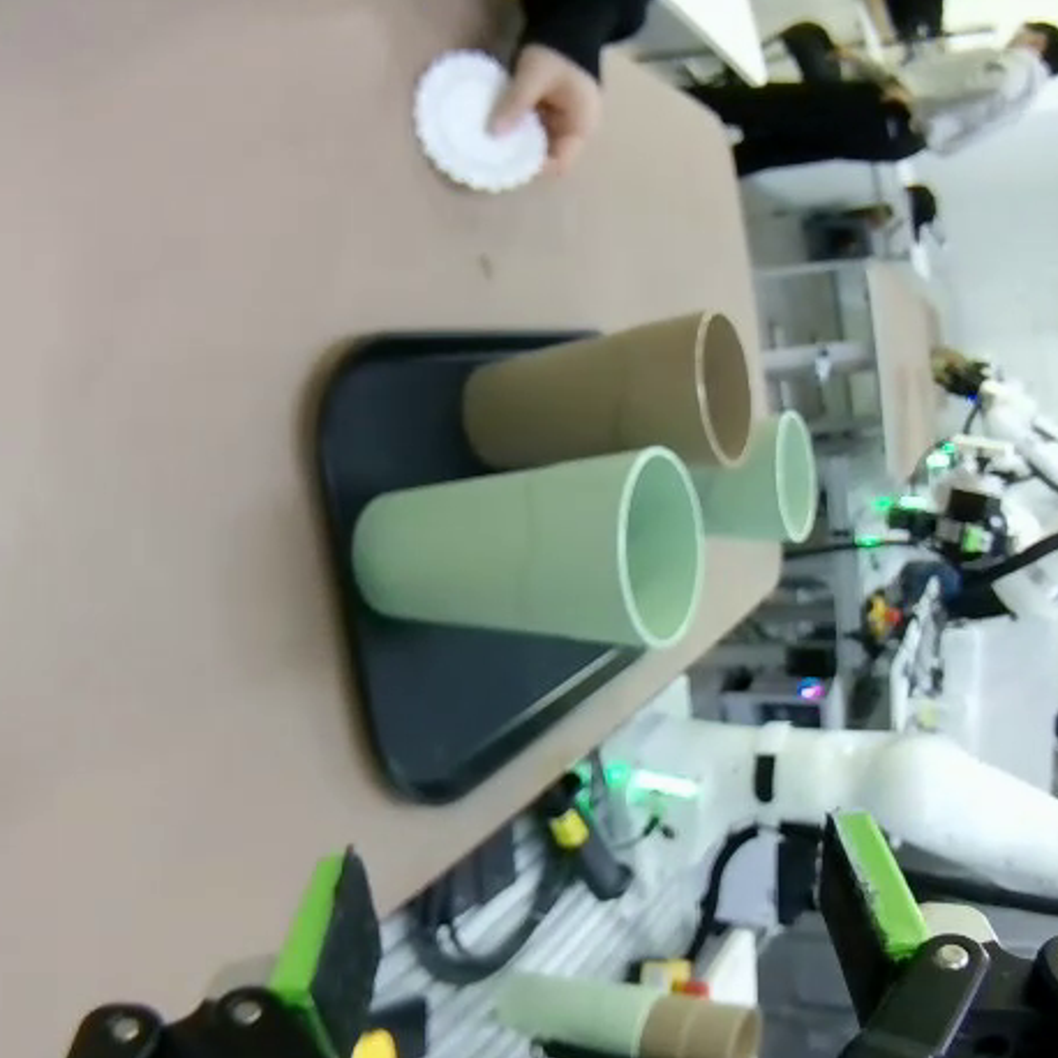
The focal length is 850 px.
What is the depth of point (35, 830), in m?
0.27
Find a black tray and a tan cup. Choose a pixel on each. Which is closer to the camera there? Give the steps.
Black tray: pixel (458, 701), depth ≈ 49.3 cm
Tan cup: pixel (668, 384), depth ≈ 41.9 cm
Compare the depths: 41.9 < 49.3
Closer to the camera: tan cup
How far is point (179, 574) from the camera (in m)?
0.34
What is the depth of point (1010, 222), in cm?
404.7
